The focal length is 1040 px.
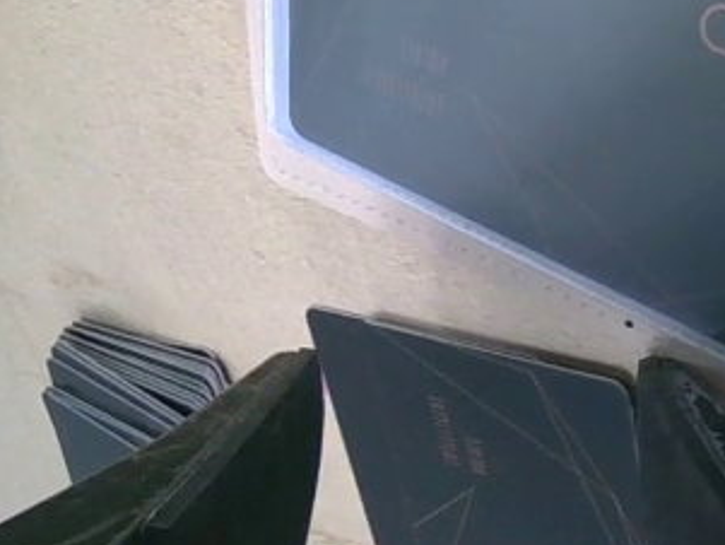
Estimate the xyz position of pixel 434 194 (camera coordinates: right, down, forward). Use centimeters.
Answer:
(1.0, -1.1, 14.3)

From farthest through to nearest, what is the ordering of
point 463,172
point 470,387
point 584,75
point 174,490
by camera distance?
point 470,387, point 463,172, point 584,75, point 174,490

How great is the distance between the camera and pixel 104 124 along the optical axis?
0.213 meters

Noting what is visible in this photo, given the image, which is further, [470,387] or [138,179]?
[138,179]

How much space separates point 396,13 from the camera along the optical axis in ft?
0.434

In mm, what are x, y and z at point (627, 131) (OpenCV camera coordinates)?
(31, -16, 117)

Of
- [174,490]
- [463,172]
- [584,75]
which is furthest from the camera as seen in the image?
[463,172]

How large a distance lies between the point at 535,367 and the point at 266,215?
2.34 inches

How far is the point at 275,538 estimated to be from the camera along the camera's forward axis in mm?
119

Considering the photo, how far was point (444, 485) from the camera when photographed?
19.3cm

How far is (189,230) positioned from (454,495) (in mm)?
73

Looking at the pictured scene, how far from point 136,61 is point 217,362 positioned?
67 mm

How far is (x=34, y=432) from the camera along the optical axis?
31.9cm

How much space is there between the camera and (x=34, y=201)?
0.814 ft

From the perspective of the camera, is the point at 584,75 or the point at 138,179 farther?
the point at 138,179

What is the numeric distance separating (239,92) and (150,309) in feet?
0.243

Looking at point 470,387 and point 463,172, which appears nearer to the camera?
point 463,172

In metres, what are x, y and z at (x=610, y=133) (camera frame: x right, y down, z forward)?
(0.029, -0.016, 0.119)

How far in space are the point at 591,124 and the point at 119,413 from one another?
153 mm

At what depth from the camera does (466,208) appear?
14.1 cm

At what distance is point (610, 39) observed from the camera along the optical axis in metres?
0.113

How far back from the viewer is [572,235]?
13.0cm

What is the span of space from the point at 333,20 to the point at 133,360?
12.1 centimetres
